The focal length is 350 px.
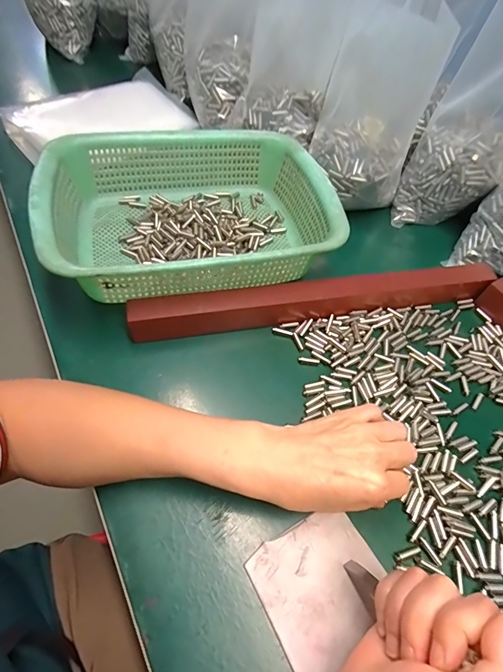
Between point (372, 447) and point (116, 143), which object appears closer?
point (372, 447)

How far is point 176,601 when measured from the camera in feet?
0.79

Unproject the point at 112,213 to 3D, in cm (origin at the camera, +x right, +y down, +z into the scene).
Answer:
(-16.8, -14.7, 42.8)

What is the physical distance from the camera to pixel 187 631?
23.3 cm

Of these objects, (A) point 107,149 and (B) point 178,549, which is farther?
(A) point 107,149

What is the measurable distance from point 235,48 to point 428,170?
320 millimetres

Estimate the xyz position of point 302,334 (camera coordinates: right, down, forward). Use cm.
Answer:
(5.3, -0.2, 37.0)

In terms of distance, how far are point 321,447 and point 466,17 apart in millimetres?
499

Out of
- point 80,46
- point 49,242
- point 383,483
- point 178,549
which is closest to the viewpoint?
point 383,483

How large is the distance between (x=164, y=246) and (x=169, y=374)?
6.01 inches

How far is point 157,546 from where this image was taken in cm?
25.6

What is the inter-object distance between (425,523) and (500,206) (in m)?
0.36

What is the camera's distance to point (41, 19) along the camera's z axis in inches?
23.12

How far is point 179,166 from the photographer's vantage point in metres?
0.44

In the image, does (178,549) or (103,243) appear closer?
(178,549)

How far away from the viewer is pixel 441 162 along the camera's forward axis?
17.01 inches

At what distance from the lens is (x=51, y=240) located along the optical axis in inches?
12.22

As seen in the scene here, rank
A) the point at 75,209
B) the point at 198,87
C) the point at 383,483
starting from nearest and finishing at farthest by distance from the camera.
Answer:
the point at 383,483 < the point at 75,209 < the point at 198,87

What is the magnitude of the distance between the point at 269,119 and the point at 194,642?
1.739 ft

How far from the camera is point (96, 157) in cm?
40.6

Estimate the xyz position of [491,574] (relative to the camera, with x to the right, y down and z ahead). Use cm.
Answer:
(17.9, 17.8, 26.4)

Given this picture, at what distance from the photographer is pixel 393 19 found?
350 millimetres

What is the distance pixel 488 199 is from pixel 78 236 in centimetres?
48.2
